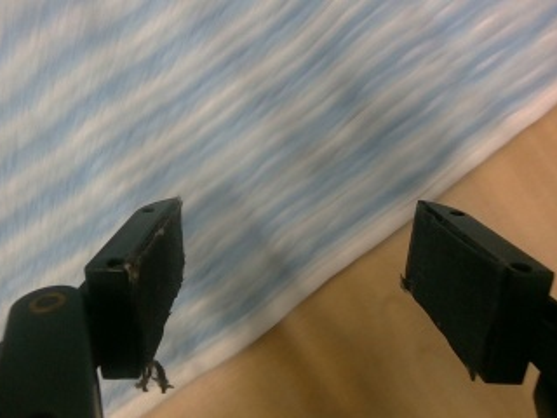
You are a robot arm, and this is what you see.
nearer to lens (the spot at pixel (183, 101) / the spot at pixel (493, 354)): The spot at pixel (493, 354).
measured distance the spot at pixel (183, 101) to the spot at pixel (368, 54): 2.8 inches.
depth to the spot at pixel (413, 124): 5.7 inches.
the spot at pixel (235, 389) depth: 5.4 inches.
the spot at pixel (296, 180) depth from viewpoint: 5.6 inches.
